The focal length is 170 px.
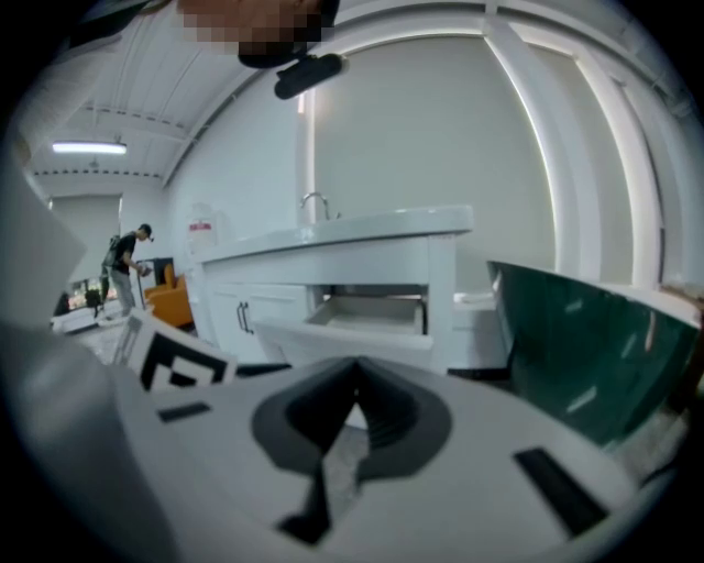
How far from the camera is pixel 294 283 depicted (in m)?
0.424

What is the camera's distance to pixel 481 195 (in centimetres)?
72.3

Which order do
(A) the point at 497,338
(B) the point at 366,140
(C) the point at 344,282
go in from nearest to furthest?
(C) the point at 344,282
(A) the point at 497,338
(B) the point at 366,140

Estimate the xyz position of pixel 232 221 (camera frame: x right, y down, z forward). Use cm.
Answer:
(-105.6, -47.9, 120.0)

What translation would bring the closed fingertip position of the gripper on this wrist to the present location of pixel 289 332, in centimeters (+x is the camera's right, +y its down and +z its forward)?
(-8.9, 2.9, 12.1)

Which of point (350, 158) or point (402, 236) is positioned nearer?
point (402, 236)

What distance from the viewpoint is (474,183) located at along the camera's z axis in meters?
0.724

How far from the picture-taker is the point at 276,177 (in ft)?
3.161

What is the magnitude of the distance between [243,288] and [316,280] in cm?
31.0

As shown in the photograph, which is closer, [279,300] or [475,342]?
[279,300]

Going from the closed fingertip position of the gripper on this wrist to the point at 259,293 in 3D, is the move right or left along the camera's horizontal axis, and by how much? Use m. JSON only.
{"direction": "left", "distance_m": 0.297}

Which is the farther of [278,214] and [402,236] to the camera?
[278,214]

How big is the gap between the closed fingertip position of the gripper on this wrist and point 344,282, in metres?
0.268

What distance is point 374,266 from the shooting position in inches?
13.42

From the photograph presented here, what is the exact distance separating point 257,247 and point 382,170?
2.787ft

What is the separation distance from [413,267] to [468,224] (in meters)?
0.133

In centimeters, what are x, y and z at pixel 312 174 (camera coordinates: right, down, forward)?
(-29.8, -73.1, 104.8)

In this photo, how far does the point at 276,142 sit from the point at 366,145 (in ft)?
2.140

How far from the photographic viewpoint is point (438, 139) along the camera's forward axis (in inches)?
29.12

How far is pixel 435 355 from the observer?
0.322 metres

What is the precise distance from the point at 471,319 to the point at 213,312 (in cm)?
124.0

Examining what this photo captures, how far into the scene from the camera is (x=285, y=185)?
945 mm

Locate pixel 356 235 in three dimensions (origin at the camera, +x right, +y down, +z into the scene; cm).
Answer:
(0.4, -8.5, 33.4)

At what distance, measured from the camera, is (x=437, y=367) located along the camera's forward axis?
324mm

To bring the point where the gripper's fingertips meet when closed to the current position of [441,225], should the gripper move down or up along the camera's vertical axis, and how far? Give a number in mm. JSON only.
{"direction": "up", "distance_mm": 148}

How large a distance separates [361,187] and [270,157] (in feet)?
2.364

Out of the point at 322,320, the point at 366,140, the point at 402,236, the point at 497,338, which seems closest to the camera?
the point at 402,236
